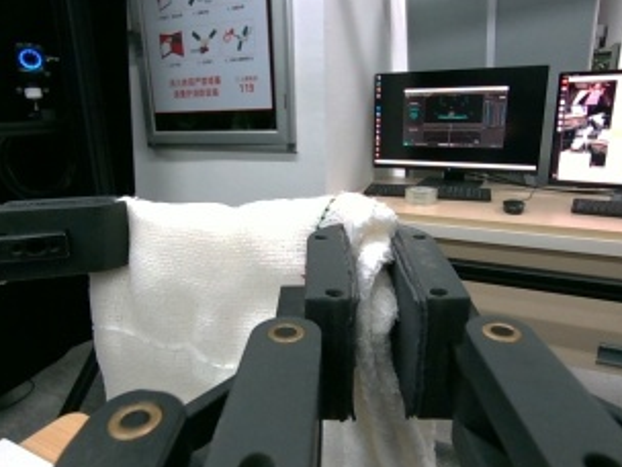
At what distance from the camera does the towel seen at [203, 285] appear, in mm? Along the camera's viewing axis, the towel seen at [203, 285] is 146 mm out.
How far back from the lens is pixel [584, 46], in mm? Along the camera's viewing axis, pixel [584, 46] is 1500 mm out.
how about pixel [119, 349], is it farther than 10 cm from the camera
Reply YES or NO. YES
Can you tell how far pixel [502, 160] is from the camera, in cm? The depth of pixel [502, 160] is 154.9 cm.
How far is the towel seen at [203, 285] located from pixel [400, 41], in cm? The 3D distance between the towel seen at [203, 285] and pixel [400, 41] comes to 193.4 cm.
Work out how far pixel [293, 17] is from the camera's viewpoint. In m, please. The distance from the camera to pixel [293, 17] is 1.325 m.
